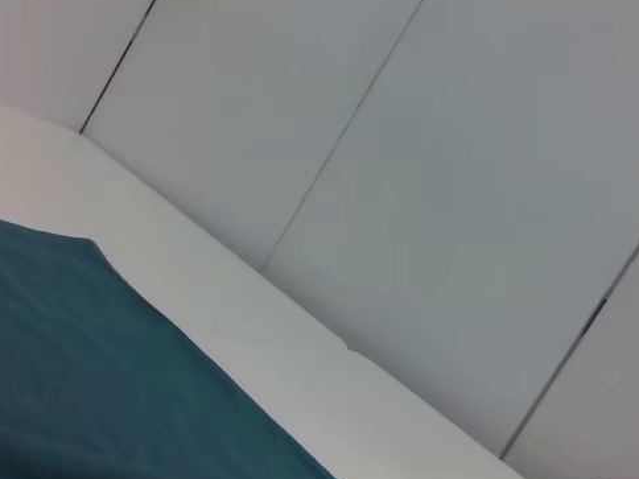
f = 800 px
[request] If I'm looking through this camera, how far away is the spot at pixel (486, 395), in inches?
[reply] About 35.1 in.
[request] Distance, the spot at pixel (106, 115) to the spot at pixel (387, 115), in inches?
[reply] It's about 18.2 in.
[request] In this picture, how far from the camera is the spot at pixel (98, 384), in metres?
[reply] 0.478 m from the camera.
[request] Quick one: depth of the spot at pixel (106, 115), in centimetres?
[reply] Depth: 122.1 cm.
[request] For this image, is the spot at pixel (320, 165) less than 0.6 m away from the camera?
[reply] no
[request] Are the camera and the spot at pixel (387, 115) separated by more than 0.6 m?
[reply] yes
